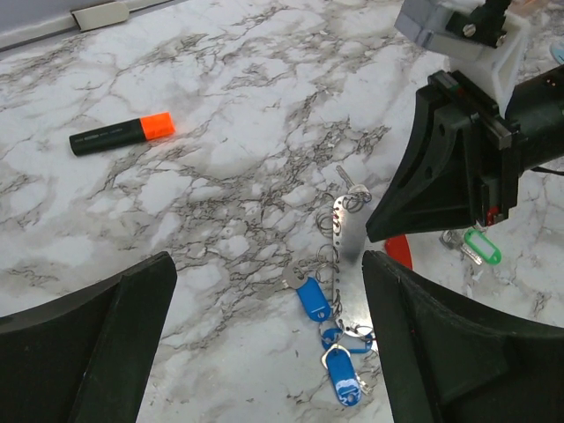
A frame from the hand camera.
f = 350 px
If the camera were rotated 180 degrees about its viewing axis, would the green-tagged key at (474, 238) appear to the left of the gripper?
yes

Which side of the gripper, from the camera's view, would an incorrect description put the green-tagged key at (474, 238) on, left or right?
left

